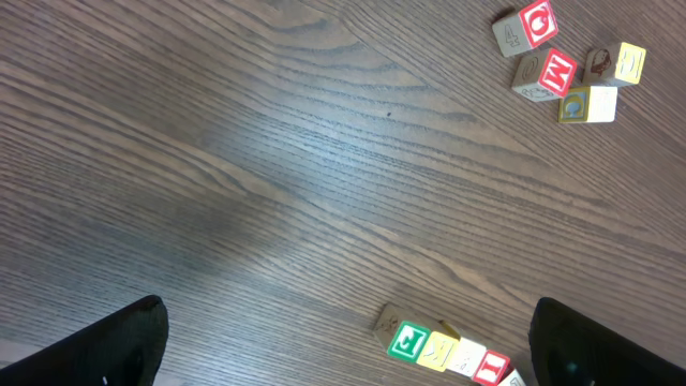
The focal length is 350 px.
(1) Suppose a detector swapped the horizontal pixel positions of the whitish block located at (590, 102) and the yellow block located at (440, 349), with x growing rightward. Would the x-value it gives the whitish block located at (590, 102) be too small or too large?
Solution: too small
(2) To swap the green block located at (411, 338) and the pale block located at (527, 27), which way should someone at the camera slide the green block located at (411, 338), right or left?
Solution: right
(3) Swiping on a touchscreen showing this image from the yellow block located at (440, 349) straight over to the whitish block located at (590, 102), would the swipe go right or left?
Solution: right
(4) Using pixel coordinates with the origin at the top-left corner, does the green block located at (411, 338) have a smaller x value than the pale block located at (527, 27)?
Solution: yes
